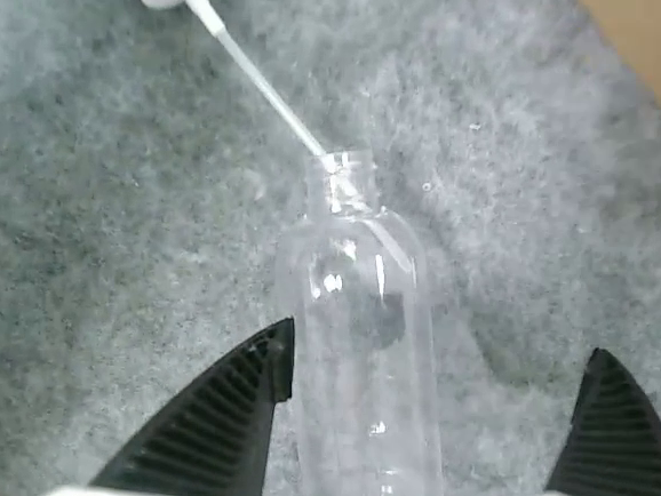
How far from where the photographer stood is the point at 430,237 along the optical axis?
159mm

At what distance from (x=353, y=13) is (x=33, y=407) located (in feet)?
0.528

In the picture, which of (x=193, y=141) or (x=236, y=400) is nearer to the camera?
(x=236, y=400)

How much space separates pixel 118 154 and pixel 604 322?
6.31 inches

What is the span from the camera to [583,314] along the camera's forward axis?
16.3cm

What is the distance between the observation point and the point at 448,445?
173mm

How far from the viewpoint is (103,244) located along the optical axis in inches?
6.40

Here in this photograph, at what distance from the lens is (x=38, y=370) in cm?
17.2

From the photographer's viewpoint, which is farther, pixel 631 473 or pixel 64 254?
pixel 64 254

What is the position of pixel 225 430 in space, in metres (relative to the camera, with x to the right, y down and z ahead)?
(-0.019, 0.034, 0.097)

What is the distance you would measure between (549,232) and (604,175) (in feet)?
0.076

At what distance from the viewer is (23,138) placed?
157 mm

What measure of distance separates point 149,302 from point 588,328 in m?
0.141

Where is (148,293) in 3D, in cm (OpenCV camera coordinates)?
(-5.7, 1.4, 16.5)

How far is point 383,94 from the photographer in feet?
0.499

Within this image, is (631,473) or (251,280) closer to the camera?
(631,473)

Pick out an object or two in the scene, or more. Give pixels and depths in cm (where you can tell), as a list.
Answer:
- clear uncapped plastic bottle (360, 325)
- grey felt mat (92, 209): 16.0 cm

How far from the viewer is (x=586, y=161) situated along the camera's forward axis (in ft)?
0.505
